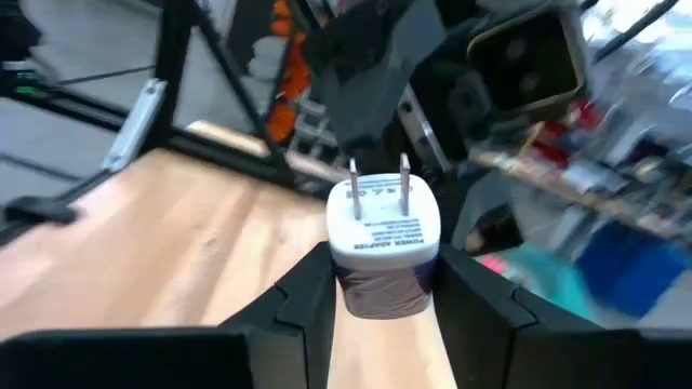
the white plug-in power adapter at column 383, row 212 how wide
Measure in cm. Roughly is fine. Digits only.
3
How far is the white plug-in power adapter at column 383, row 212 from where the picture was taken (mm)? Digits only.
89
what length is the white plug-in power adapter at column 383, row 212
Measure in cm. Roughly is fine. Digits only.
4
